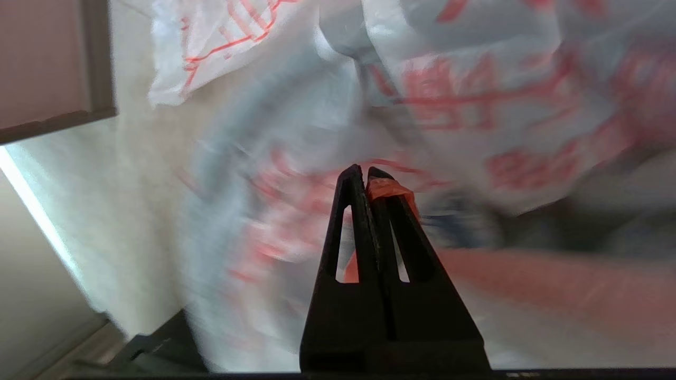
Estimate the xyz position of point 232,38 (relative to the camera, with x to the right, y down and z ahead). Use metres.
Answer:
(-0.100, -0.146, 0.325)

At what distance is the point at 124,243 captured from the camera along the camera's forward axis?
2.482 ft

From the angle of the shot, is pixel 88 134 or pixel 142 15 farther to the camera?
pixel 88 134

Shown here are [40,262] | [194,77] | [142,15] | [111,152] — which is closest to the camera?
[194,77]

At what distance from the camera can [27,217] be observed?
87.6 cm

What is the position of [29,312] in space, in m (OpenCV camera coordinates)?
(-0.835, 0.327, 0.924)

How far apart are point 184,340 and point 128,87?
39.1 centimetres

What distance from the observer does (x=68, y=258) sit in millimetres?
921

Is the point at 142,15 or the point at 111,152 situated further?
the point at 111,152

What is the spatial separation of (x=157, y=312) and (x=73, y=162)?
391 mm

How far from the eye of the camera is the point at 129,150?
1.989 feet

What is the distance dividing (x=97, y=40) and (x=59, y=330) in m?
0.895

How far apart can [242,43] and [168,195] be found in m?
0.390

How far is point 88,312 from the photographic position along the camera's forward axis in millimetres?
1009

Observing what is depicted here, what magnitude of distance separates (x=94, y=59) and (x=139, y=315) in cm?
66.4

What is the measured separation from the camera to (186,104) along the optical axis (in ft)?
1.624

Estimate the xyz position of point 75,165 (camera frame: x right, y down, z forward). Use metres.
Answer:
(-0.548, -0.055, 0.710)

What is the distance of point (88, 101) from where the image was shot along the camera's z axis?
533mm

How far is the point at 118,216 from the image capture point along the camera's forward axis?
28.32 inches

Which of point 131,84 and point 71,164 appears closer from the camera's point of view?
point 131,84

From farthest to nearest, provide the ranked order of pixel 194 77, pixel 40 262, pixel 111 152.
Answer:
pixel 40 262 → pixel 111 152 → pixel 194 77

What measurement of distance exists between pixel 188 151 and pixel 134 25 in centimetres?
18.8

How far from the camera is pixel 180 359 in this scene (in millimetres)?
415
